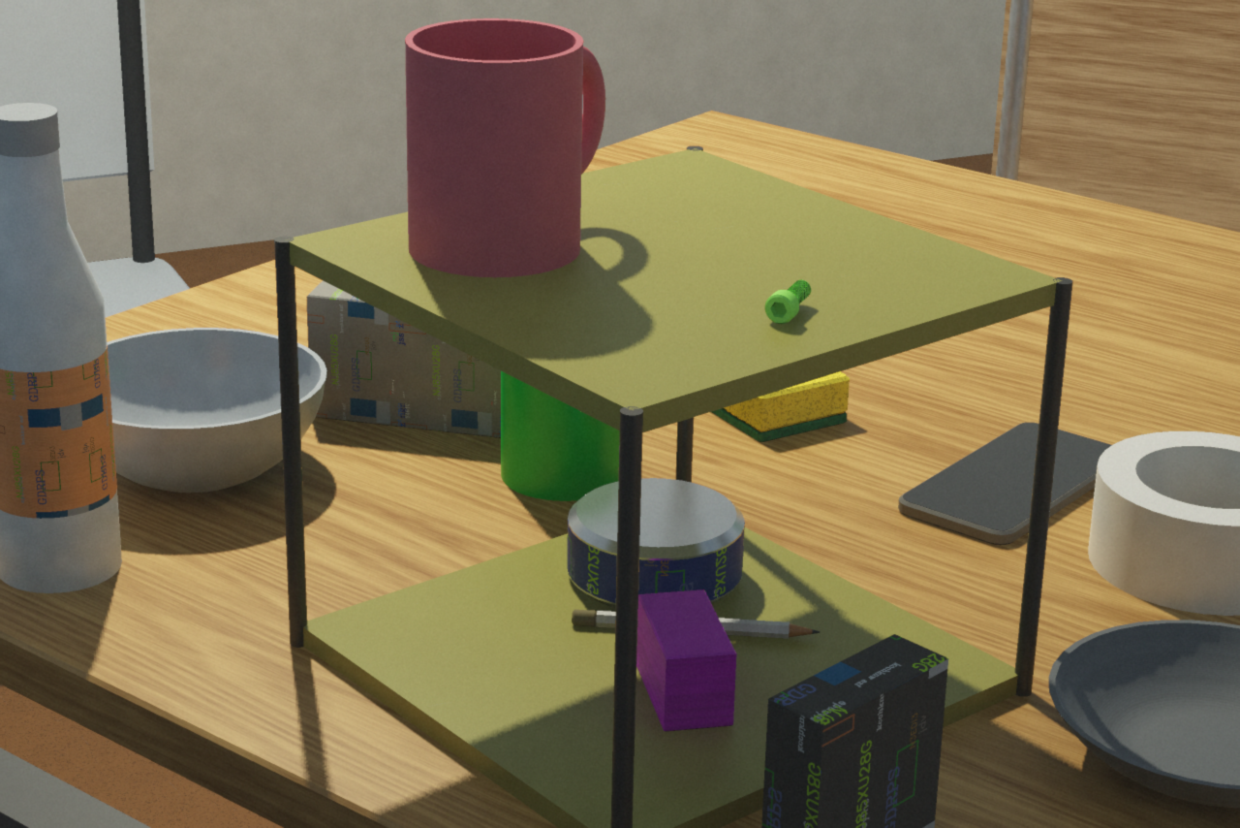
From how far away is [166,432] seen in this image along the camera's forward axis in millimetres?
1197

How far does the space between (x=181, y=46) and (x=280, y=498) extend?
319.7 cm

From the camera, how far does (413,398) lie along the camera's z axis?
1.331m

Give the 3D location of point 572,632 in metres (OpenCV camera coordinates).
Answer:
(-0.022, 0.101, 1.099)

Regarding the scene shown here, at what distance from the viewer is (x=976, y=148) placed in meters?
5.121

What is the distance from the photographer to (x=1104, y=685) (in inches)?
41.56

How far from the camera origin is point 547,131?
0.972m

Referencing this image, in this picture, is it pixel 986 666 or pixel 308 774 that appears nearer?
pixel 308 774

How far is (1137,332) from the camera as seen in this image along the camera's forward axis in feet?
4.931

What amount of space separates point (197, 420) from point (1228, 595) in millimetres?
563

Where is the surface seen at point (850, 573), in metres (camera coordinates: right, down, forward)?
(0.115, 0.079, 1.183)

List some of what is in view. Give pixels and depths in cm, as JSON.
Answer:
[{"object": "phone", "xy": [1003, 485], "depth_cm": 126.4}, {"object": "block", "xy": [686, 660], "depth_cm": 100.6}]

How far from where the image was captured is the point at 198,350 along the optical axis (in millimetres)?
1326

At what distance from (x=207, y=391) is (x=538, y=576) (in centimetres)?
27.4

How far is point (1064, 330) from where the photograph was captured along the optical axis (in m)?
1.004

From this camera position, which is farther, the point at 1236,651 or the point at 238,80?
the point at 238,80

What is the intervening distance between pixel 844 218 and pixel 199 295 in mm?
592

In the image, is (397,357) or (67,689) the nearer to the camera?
(67,689)
